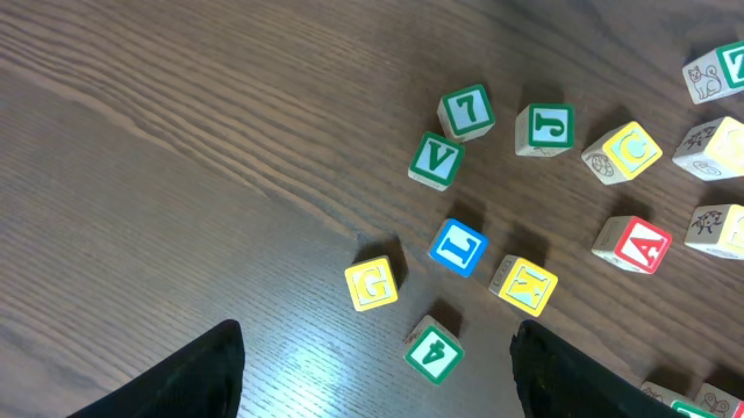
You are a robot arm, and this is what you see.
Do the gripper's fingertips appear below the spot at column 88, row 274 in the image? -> yes
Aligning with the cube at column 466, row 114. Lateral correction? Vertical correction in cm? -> 6 right and 2 up
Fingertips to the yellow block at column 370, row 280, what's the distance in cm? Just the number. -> 16
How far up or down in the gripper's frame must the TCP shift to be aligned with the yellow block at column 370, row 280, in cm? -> 8 down
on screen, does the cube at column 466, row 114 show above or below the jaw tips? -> above
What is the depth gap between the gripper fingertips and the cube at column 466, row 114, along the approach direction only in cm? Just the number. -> 19
